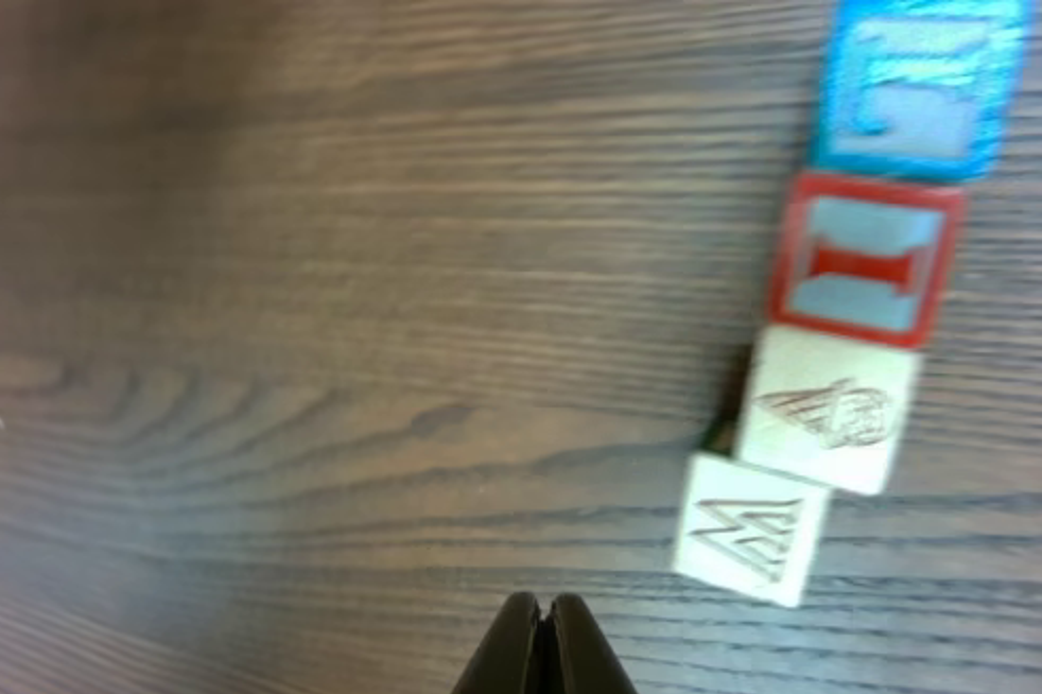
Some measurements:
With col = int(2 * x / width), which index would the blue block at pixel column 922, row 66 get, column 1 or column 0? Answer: column 1
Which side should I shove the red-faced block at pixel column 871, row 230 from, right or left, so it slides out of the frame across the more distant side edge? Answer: right
